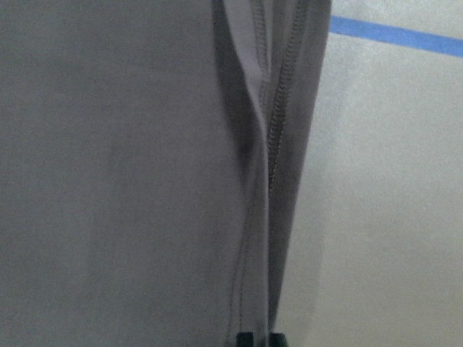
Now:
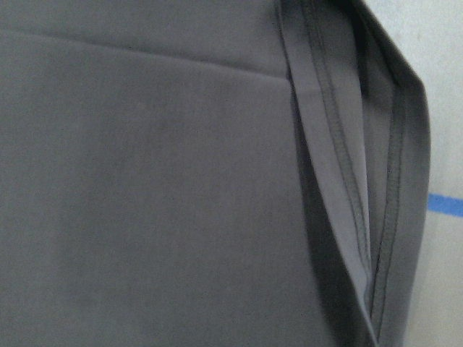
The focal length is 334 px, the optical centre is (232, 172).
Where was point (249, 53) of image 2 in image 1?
out of view
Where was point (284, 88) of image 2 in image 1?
out of view
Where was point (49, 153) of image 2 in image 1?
out of view
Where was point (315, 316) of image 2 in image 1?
[230, 135]
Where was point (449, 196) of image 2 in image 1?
[373, 24]
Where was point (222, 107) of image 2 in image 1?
out of view
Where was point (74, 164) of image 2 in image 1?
out of view
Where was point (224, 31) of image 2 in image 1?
out of view
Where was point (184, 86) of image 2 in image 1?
out of view
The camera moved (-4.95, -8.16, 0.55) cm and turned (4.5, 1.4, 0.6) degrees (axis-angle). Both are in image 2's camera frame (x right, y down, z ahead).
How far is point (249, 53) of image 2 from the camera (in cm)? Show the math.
Match in image 1: out of view, so can't triangulate
Estimated depth ≈ 20.3 cm
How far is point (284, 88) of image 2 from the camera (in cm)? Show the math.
Match in image 1: out of view, so can't triangulate
Estimated depth ≈ 19.8 cm
